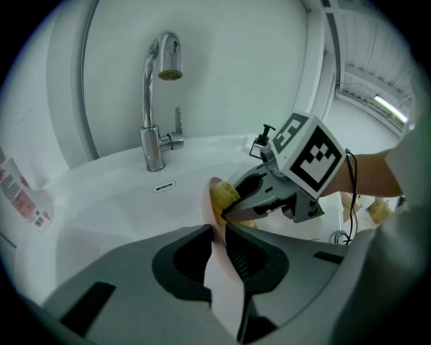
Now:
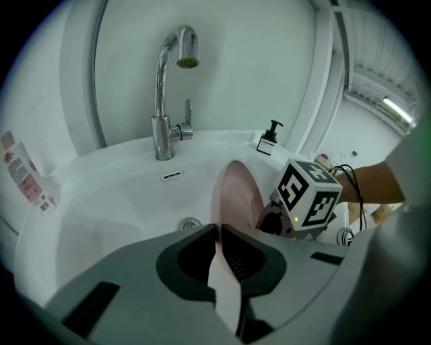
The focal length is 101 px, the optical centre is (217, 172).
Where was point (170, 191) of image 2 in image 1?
[162, 202]
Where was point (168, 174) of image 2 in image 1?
[160, 185]
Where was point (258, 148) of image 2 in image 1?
[251, 153]
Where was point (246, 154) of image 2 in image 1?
[239, 160]
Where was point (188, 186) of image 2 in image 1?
[181, 196]
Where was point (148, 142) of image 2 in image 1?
[139, 152]
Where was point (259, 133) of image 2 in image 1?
[252, 138]
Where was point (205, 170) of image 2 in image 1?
[197, 179]
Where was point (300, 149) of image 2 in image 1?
hidden
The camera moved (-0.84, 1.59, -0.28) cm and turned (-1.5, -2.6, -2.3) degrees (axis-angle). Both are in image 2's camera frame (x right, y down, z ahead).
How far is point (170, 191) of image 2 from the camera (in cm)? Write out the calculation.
Same point in image 1: (162, 202)
Lens distortion: small
Corrected for the turn = (162, 202) rotated by (1.5, 2.6, 2.3) degrees = (167, 196)
Shift in y = 196 - 191 = 5 px, too small to triangulate
Depth by eye ≈ 25.0 cm
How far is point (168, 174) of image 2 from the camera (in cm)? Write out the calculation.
Same point in image 1: (160, 185)
Lens distortion: small
Corrected for the turn = (160, 185) rotated by (1.5, 2.6, 2.3) degrees = (166, 180)
Shift in y = 180 - 174 = 6 px, too small to triangulate
Depth by eye ≈ 23.2 cm
